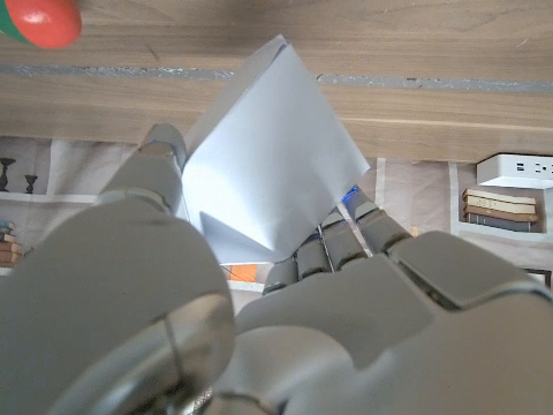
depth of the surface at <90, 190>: 0.66 m
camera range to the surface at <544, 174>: 0.44 m
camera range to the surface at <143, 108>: 0.47 m
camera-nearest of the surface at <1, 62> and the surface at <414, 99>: The surface at <414, 99>
